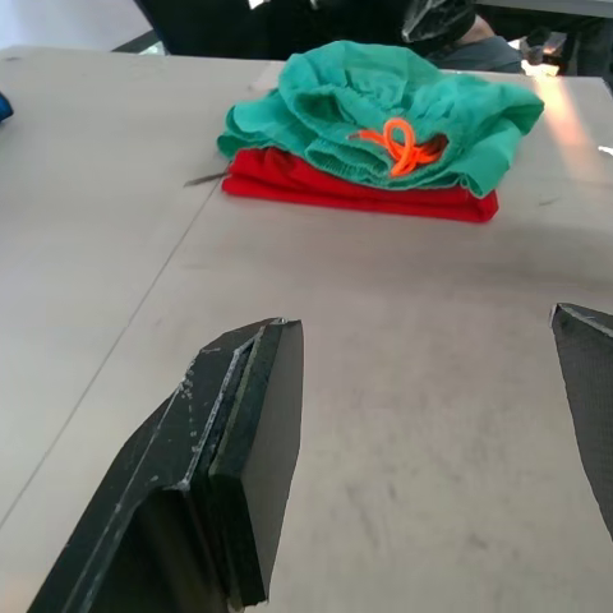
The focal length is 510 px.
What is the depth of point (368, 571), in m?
0.203
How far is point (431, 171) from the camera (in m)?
0.381
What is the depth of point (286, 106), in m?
0.450
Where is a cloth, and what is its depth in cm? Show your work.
Pixel: (268, 173)
Endpoints: (231, 168), (497, 202)
Apparent size = √((497 − 231)² + (202 − 168)²) = 268 px
Physical size ≈ 22.1 cm
Depth = focal length × physical size / apparent size = 510 × 22.1 / 268 = 42.1 cm
